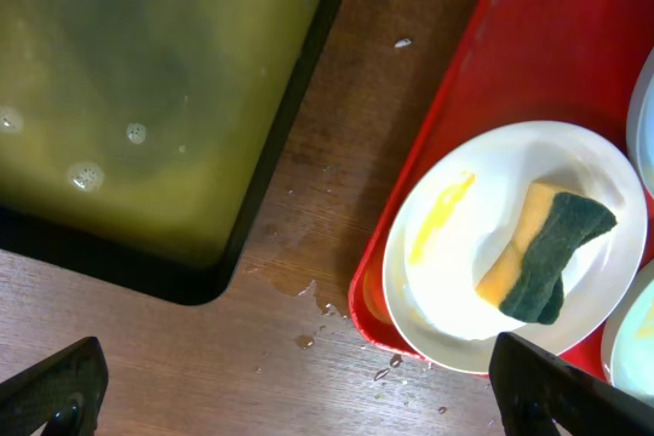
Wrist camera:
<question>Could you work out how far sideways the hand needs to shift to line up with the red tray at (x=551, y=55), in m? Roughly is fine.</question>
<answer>About 0.16 meters right, I think.</answer>
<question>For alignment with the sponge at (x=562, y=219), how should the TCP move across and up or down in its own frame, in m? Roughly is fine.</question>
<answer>It's 0.17 meters right and 0.04 meters down.</answer>
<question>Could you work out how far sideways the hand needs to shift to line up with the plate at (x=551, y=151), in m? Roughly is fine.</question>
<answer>About 0.17 meters right, I think.</answer>
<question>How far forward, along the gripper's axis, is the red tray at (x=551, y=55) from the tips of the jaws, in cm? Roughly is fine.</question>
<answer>Looks like 20 centimeters.</answer>
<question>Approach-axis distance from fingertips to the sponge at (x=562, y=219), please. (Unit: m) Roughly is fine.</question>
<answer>Still 0.15 meters.</answer>
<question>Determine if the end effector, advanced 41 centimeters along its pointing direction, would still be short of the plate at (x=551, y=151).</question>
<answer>No</answer>
